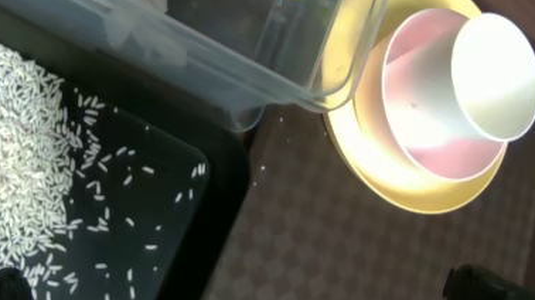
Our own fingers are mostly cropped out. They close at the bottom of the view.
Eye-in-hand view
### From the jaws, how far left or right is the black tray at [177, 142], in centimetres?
About 3.5 centimetres to the left, I think.

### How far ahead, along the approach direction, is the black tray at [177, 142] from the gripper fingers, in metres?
Roughly 0.181 metres.

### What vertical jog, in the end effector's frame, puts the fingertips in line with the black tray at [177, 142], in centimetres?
Go 6.0 centimetres down.

